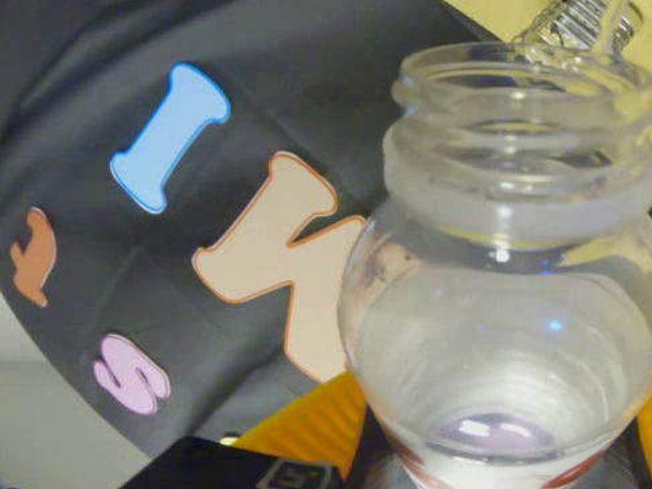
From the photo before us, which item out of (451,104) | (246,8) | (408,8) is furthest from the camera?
(246,8)

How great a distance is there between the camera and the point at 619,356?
2.49 inches

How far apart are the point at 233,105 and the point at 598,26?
23.46 inches

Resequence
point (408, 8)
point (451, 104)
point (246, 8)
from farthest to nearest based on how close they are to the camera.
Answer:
point (246, 8)
point (408, 8)
point (451, 104)

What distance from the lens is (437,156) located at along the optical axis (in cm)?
6.4

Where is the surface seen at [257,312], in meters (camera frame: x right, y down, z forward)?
(-0.126, 0.134, 0.765)

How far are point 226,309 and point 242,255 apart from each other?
12.0 centimetres

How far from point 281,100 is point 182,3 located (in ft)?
1.08

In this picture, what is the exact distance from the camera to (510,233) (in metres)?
0.06

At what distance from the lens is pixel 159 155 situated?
2.532 ft

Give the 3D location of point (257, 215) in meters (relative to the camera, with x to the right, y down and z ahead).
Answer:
(-0.116, -0.051, 0.734)

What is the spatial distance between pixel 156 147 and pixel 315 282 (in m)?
0.41

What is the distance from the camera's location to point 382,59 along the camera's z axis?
2.090 feet

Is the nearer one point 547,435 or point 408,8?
point 547,435

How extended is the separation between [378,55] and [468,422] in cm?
68.0

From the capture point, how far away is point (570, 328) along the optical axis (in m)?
0.06

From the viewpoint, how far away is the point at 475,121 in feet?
0.20

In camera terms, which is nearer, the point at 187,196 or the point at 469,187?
the point at 469,187

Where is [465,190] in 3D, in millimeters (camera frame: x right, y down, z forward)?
(20, -9, 62)

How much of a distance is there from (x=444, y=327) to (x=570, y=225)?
0.099ft

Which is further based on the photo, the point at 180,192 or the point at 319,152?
the point at 180,192

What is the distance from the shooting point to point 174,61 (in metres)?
0.73

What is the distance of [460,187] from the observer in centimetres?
6.2
